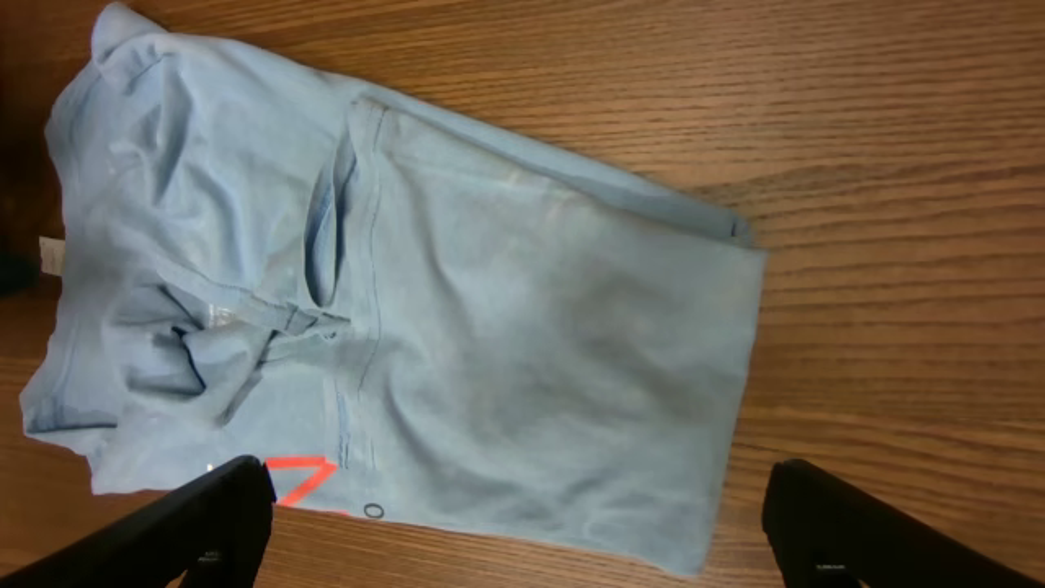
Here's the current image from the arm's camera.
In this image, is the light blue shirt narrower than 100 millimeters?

nope

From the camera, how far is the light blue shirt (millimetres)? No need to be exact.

It's 313 millimeters away.

